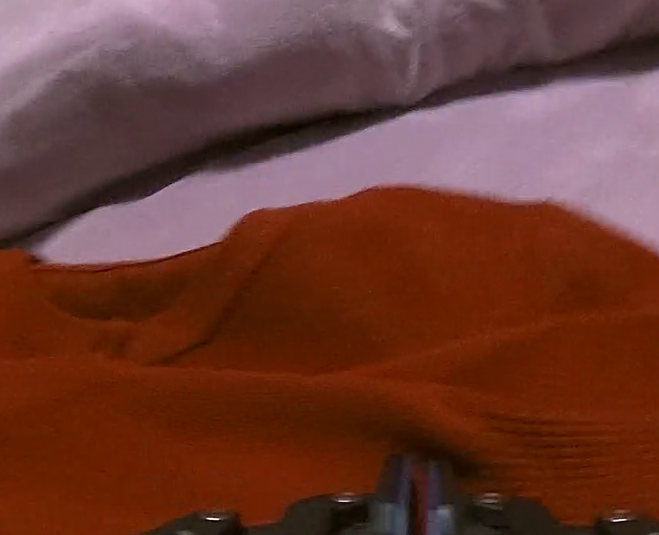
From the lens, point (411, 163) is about 0.306 m away.
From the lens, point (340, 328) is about 0.197 m away.
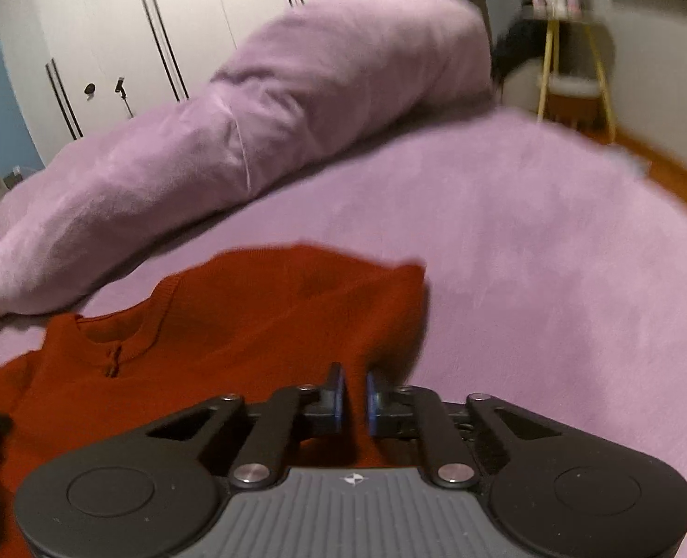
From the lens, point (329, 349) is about 0.175 m away.
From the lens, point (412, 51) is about 0.353 m away.
